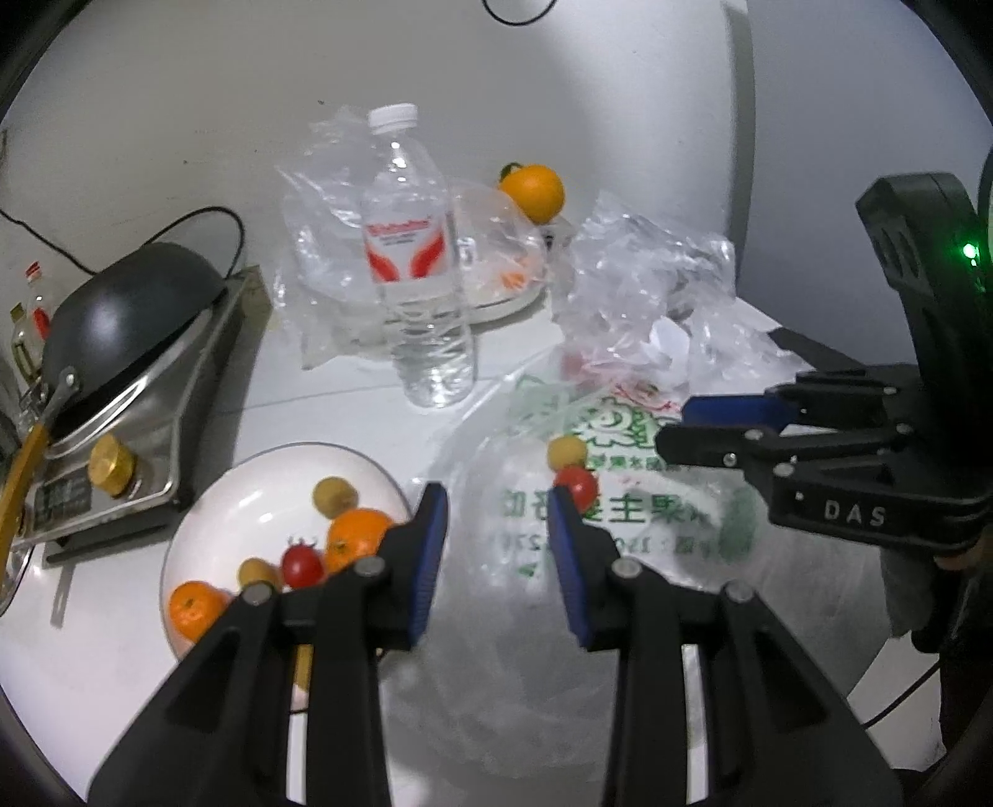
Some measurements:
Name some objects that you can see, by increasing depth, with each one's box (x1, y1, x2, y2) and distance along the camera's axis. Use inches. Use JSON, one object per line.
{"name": "clear plastic bag", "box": [384, 349, 888, 777], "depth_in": 5.6}
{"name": "orange fruit", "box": [325, 508, 394, 574], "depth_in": 6.5}
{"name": "red cherry tomato", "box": [281, 541, 325, 589], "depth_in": 6.6}
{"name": "red cherry tomato", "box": [554, 466, 599, 514], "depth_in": 8.2}
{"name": "clear plastic water bottle", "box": [362, 104, 476, 408], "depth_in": 8.6}
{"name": "white plate", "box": [160, 443, 411, 659], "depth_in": 8.7}
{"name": "clear plastic bag", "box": [550, 192, 803, 394], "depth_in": 10.4}
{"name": "clear plastic bag", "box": [269, 107, 546, 369], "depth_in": 12.4}
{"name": "white plate", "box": [470, 281, 544, 325], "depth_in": 14.6}
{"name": "orange fruit", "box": [499, 164, 565, 225], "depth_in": 18.1}

